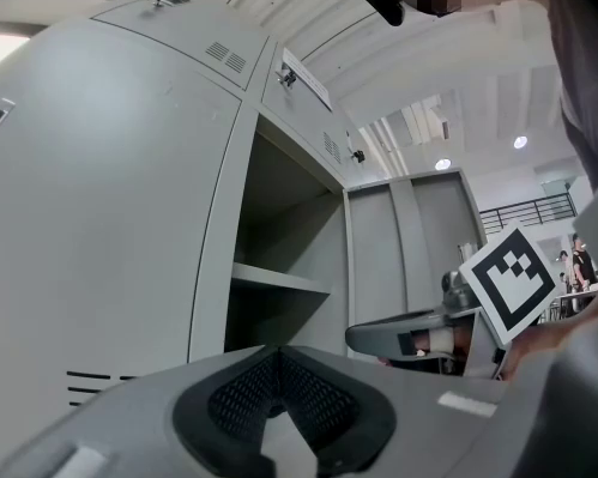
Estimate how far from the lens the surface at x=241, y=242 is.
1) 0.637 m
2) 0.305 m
1
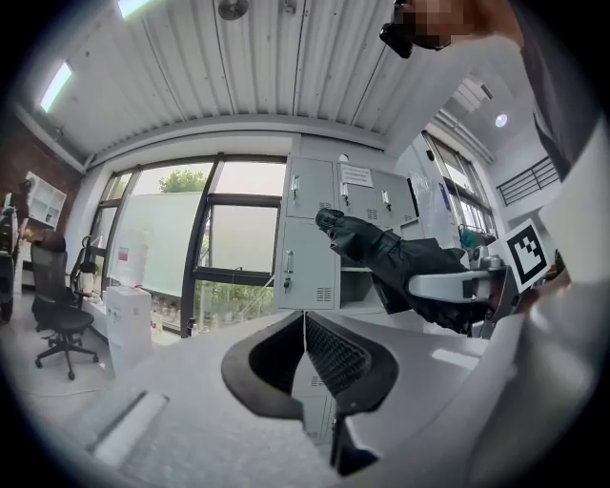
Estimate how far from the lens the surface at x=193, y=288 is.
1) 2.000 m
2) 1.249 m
2
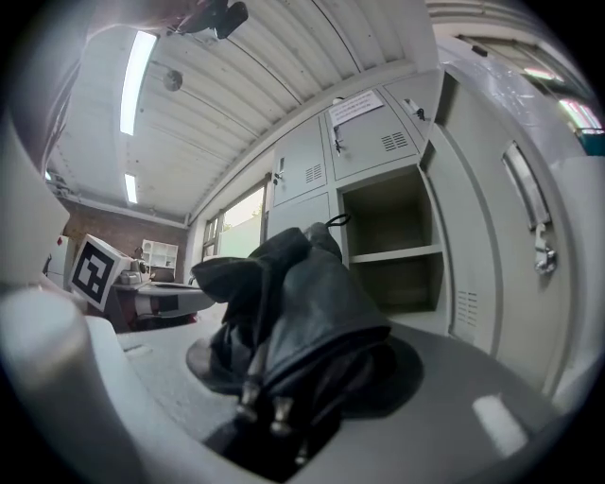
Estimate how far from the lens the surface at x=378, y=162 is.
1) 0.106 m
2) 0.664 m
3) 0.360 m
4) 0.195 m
3
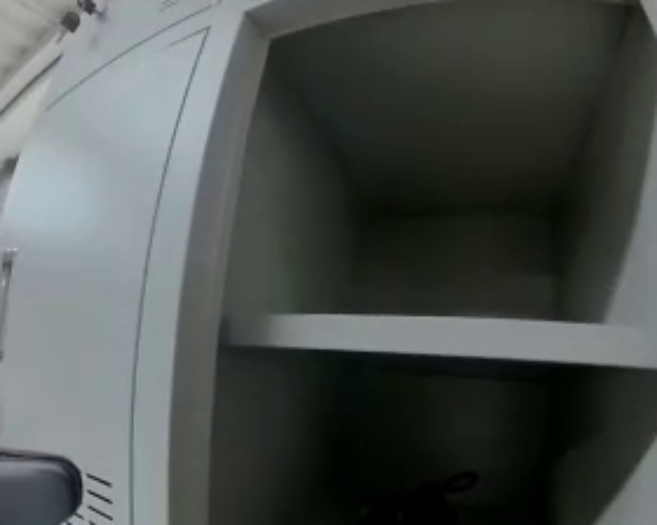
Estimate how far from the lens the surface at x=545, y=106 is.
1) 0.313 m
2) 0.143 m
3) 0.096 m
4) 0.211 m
1
